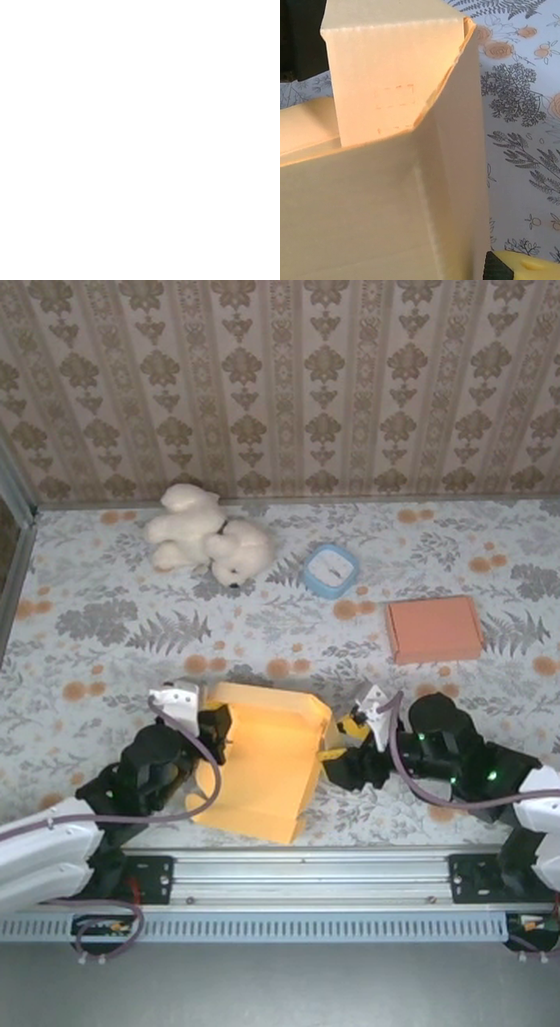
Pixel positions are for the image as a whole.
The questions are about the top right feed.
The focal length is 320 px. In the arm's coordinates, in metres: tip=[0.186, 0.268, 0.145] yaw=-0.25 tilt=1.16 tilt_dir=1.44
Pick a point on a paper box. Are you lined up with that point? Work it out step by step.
Paper box: pixel (367, 228)
Where the gripper would land if lowered straight down: (389, 267)
Offset right in the image ≈ 0.007 m (measured in the arm's xy plane; from this camera angle, the point appears left of the landing spot)
Offset up in the image ≈ -0.006 m (measured in the arm's xy plane; from this camera angle, the point appears above the landing spot)
Image right, in the arm's axes = (cos(yaw), sin(yaw)) = (cos(-0.25), sin(-0.25)) = (0.969, -0.247)
Image up, in the arm's axes = (-sin(yaw), cos(yaw)) = (0.247, 0.969)
Move = offset right × image right + offset up × image up = 0.007 × (0.969, -0.247) + (-0.006) × (0.247, 0.969) = (0.005, -0.008) m
Goal = tip + move = (0.186, 0.268) + (0.005, -0.008) = (0.191, 0.260) m
Length of the move = √(0.005² + (-0.008)²) = 0.009 m
Lined up (within 0.02 m)? 0.009 < 0.02, so yes
